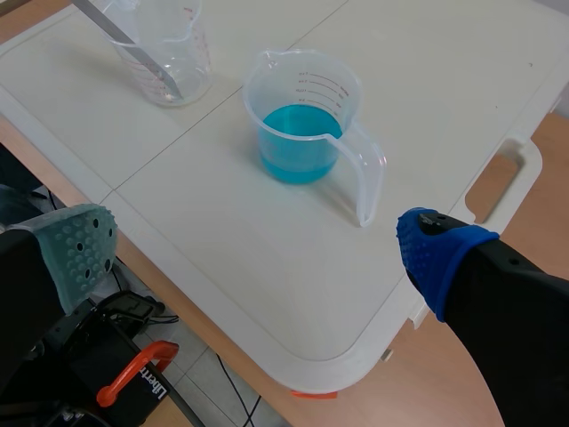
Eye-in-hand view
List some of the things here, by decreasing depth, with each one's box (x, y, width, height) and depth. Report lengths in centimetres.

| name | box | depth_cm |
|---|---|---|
| plastic measuring jug | [101, 0, 110, 106] | 36.3 |
| plastic measuring jug | [243, 50, 143, 177] | 32.9 |
| blue liquid | [260, 104, 82, 79] | 29.4 |

